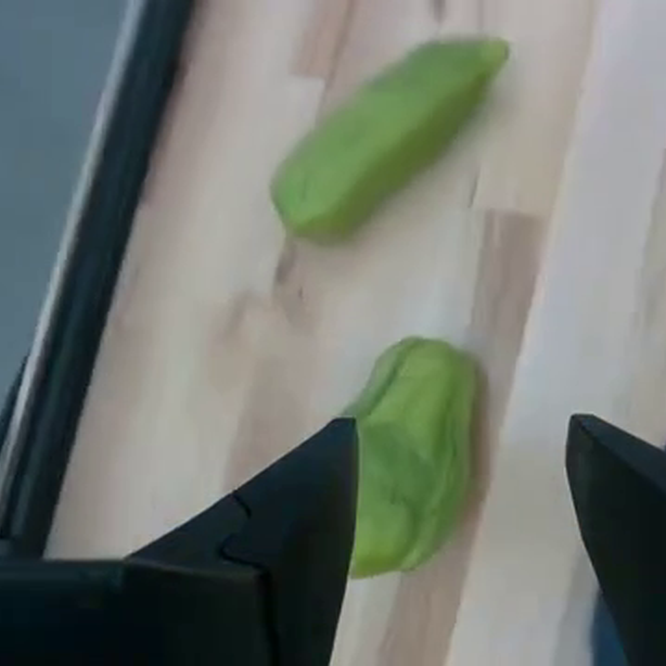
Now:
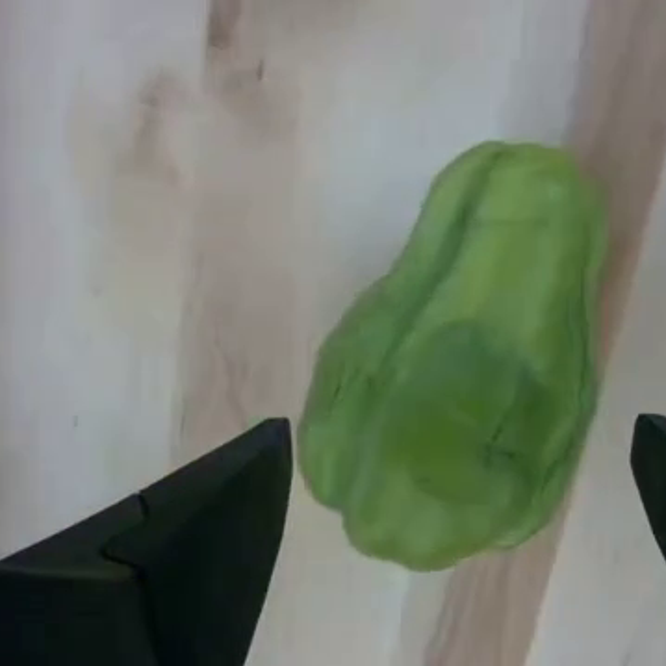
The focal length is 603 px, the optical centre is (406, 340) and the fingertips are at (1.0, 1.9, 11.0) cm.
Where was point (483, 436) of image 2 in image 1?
[389, 486]
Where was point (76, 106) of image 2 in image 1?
[199, 305]
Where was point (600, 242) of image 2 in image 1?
[463, 395]
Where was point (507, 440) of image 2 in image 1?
[402, 490]
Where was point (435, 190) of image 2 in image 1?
[380, 360]
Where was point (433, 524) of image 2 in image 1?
[362, 537]
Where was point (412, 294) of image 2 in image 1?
[363, 410]
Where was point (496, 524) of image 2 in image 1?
[398, 543]
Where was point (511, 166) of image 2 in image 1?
[419, 349]
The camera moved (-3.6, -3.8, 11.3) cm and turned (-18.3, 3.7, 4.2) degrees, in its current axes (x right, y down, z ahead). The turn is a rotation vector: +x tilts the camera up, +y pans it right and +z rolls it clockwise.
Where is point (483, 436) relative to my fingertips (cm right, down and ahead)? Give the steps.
Same point in image 1: (389, 486)
Lens distortion: small
With the camera's turn undone = (389, 486) rotated by (18.3, -3.7, -4.2) degrees = (354, 293)
Disparity in y = 293 - 436 = -143 px
Pixels from centre = 293 - 340 = -47 px
Depth = (focal length * move down - pixels from centre * move ahead) / disparity = (603 * (-3.8) - (-47) * 11.3) / (-143) = (-2291.4 - (-531.1)) / (-143) = -1760.3 / (-143) = 12.3 cm
Right of the camera = (x - centre x) * depth / focal length = (483 - 406) * 12.3 / 603 = 1.6 cm
Down from the camera = (y - centre y) * depth / focal length = (436 - 340) * 12.3 / 603 = 2.0 cm
Offset = (right, down, depth) - fingertips = (1.6, 2.0, 12.3) - (1.0, 1.9, 11.0) = (0.6, 0.1, 1.3) cm
Is that point where the fingertips would close? maybe
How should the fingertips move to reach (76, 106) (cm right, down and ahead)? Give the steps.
Same point in image 1: (199, 305)
Lens distortion: small
With the camera's turn undone = (199, 305) rotated by (18.3, -3.7, -4.2) degrees = (128, 116)
Disparity in x = 128 - 76 = 52 px
Pixels from centre = 128 - 406 = -278 px
Depth = (focal length * move right - pixels from centre * move ahead) / disparity = (603 * (-3.6) - (-278) * 11.3) / 52 = (-2170.8 - (-3141.4)) / 52 = 970.6 / 52 = 18.7 cm
Right of the camera ≈ -10.4 cm
Down from the camera ≈ -7.3 cm
Offset = (right, down, depth) - fingertips = (-10.4, -7.3, 18.7) - (1.0, 1.9, 11.0) = (-11.4, -9.2, 7.7) cm
Is that point where the fingertips would close? no
